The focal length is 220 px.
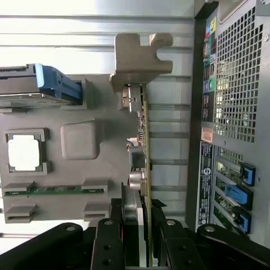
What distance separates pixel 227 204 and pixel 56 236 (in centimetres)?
22.4

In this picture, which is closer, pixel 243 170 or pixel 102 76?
pixel 243 170

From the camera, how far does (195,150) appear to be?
309 millimetres

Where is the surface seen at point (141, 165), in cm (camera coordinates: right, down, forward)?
(0.4, 1.8, 13.4)

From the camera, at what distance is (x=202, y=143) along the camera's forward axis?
0.308m

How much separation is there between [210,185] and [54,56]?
11.18 inches

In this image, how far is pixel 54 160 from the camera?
1.027ft

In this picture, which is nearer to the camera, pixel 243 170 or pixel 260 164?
pixel 260 164

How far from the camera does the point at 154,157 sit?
32.6 cm

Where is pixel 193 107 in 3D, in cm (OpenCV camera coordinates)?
(7.8, -3.8, 30.3)

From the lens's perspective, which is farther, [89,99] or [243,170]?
[89,99]

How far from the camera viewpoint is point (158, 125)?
1.055 ft

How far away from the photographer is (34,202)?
31.6 centimetres

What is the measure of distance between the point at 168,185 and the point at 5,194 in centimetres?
23.0

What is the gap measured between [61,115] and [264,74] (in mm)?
246

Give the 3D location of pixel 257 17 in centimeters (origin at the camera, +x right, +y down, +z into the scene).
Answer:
(9.7, -9.2, 17.8)

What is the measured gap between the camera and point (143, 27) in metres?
0.307

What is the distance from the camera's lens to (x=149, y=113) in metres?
0.319

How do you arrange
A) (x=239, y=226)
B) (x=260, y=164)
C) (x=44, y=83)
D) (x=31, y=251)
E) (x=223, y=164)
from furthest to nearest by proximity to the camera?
(x=223, y=164), (x=239, y=226), (x=260, y=164), (x=44, y=83), (x=31, y=251)

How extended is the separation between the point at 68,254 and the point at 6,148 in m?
0.263

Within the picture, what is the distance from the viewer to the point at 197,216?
12.53 inches

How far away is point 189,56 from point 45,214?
0.309m

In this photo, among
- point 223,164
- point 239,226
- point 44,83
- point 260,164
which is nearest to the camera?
point 44,83
